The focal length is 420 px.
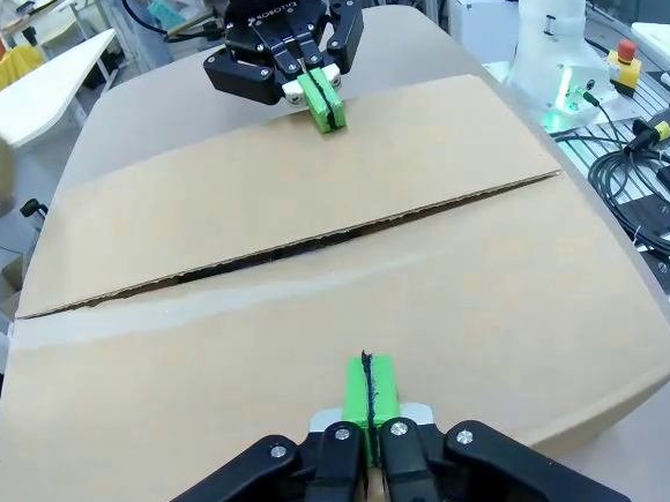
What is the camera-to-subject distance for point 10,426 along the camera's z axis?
15.0cm

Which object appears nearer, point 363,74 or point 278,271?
point 278,271

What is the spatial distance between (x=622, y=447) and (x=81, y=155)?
2.291ft

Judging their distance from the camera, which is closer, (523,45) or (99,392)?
(99,392)

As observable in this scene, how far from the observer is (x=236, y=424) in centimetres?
14.2

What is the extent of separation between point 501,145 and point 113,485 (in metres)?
0.244

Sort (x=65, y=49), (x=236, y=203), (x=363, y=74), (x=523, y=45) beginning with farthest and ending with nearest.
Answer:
(x=65, y=49) → (x=523, y=45) → (x=363, y=74) → (x=236, y=203)

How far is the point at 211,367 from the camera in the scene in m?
0.158

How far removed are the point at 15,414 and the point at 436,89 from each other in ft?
1.058

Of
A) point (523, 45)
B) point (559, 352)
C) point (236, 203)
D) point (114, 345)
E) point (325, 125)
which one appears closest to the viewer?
point (559, 352)

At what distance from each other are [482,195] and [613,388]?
0.353 feet

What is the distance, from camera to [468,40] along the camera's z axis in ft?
5.517

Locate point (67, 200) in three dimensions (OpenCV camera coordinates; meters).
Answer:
(-0.205, -0.040, 0.275)

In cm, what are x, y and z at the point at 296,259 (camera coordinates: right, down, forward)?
(-1.7, 0.4, 18.7)

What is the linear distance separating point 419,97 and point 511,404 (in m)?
0.208

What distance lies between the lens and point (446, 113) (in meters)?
0.235

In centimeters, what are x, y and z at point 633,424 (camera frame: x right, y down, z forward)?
(19.7, 11.3, 20.8)

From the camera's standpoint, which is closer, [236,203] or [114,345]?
[114,345]

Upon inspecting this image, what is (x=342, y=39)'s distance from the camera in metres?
0.261

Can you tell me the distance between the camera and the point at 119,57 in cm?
322.7

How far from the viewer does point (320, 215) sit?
0.196m

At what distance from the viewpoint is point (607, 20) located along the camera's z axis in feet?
7.976

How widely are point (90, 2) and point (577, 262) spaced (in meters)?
3.651
